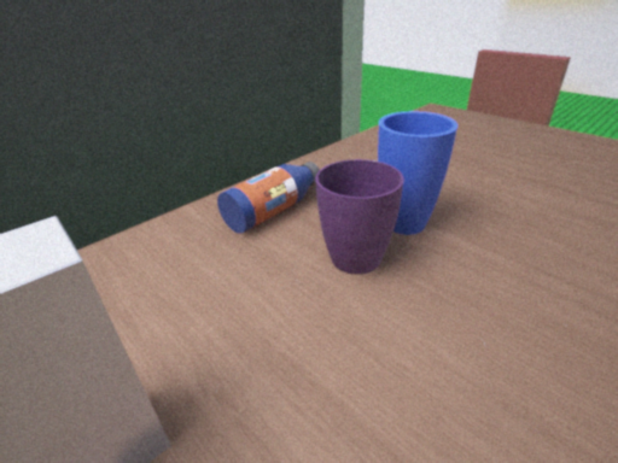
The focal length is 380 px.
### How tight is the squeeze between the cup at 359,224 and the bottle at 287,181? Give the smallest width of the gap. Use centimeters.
7.9 cm

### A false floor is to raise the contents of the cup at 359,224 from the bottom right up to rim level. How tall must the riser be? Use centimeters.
8.9 cm

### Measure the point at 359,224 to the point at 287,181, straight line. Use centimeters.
15.4 cm

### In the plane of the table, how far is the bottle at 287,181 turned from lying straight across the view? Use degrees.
47°

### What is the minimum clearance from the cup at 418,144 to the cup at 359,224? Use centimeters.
1.3 cm

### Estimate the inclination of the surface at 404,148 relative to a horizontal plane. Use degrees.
89°

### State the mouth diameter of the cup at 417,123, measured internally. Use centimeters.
6.7 cm

